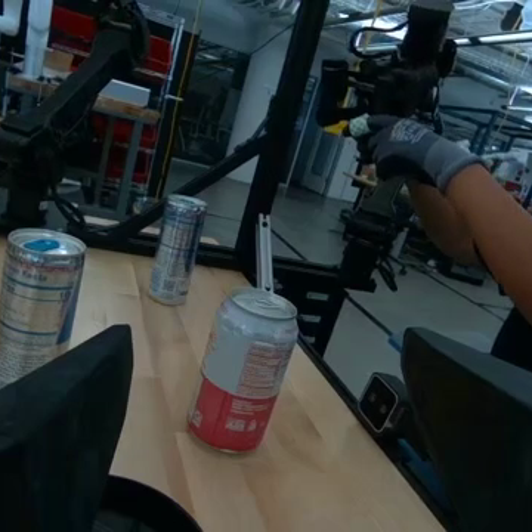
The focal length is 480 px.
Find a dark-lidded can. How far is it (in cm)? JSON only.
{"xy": [183, 216], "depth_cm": 59.9}
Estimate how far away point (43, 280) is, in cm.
31.7
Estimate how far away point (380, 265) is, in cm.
95.5
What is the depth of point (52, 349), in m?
0.338
